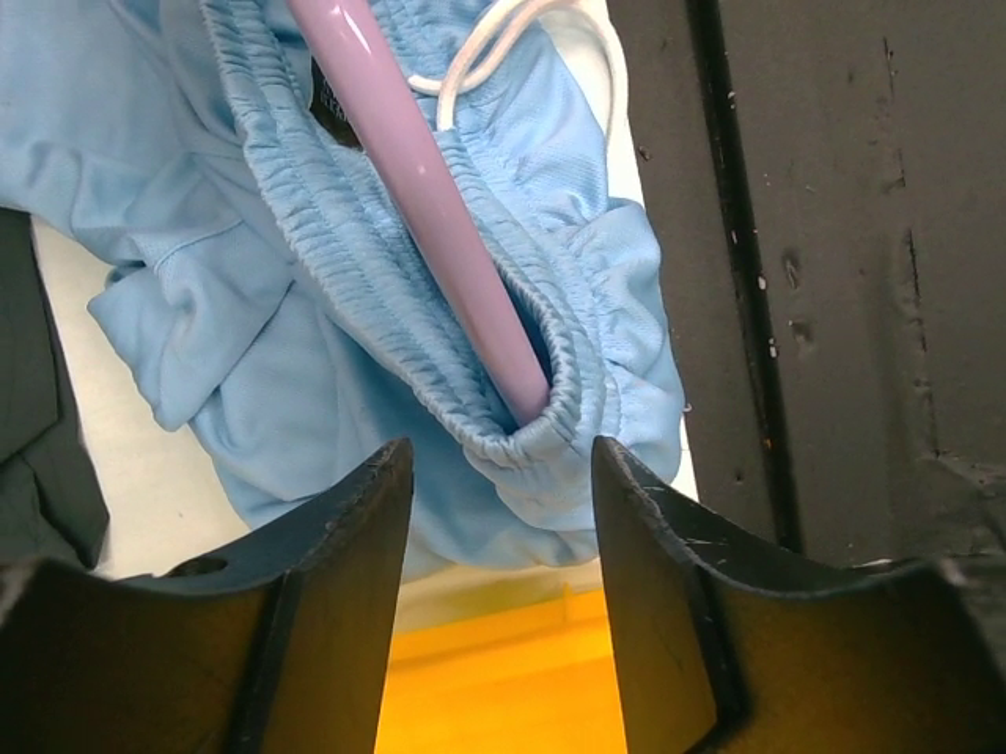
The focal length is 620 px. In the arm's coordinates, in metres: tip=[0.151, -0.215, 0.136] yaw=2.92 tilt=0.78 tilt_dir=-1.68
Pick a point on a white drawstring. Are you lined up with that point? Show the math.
White drawstring: at (466, 79)
Where the gripper would land if lowered straight down: (506, 444)
Error right in the image ≈ -0.026 m
Error up in the image ≈ 0.125 m
Image right, in the arm's axes = (cos(yaw), sin(yaw)) = (cos(2.92), sin(2.92)) = (-0.976, 0.220)
Image up, in the arm's axes = (-sin(yaw), cos(yaw)) = (-0.220, -0.976)
Move = error right × image right + error up × image up = -0.026 × (-0.976, 0.220) + 0.125 × (-0.220, -0.976) = (-0.002, -0.128) m
Goal = tip + move = (0.151, -0.215) + (-0.002, -0.128) = (0.149, -0.343) m
Distance to move = √((-0.002)² + (-0.128)²) = 0.128 m
Lined up (within 0.02 m)? 0.128 ≥ 0.02, so no
